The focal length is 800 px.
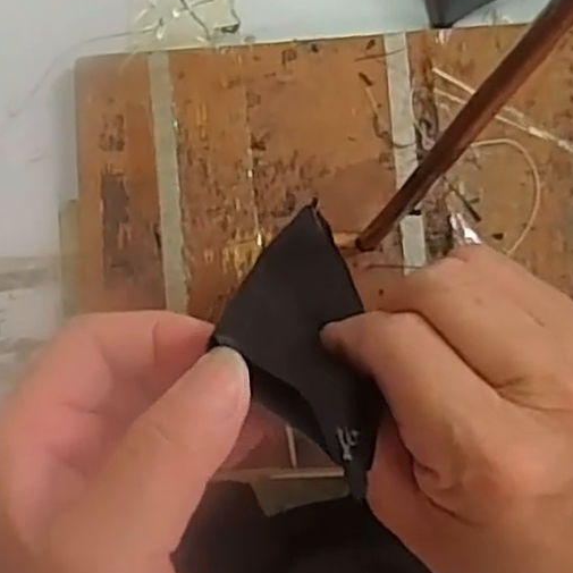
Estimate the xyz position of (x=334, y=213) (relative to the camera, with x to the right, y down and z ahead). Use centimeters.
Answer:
(1.8, -3.1, 33.9)

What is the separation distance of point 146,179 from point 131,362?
14.8cm

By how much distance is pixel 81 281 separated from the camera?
1.094ft

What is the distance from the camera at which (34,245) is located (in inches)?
13.37

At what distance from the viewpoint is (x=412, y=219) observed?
0.340 meters

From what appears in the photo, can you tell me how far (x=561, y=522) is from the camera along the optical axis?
0.649 ft

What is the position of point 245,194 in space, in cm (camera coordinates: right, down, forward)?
(-1.8, -4.0, 33.6)

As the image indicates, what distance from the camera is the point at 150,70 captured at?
336 millimetres

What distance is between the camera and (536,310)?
213mm

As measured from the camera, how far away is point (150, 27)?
34.8 cm

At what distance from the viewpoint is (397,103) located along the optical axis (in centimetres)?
34.2

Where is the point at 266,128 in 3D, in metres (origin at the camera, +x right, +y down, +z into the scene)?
(-0.010, -0.068, 0.338)

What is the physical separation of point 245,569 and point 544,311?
0.197 metres

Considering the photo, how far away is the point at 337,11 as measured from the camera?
353mm

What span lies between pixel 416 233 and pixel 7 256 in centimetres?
17.5
